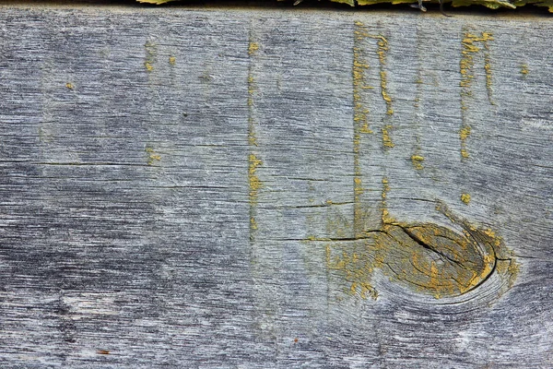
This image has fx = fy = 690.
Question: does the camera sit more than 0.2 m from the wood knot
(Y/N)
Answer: Y

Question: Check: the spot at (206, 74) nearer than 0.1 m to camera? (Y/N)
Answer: N

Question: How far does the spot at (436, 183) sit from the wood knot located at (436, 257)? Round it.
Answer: 0.03 m

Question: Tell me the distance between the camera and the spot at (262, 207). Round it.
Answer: 0.28 m

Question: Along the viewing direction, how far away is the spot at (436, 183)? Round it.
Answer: 0.29 m

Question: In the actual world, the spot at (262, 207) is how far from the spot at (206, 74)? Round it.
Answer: 0.06 m

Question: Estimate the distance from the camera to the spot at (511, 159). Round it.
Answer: 0.29 m

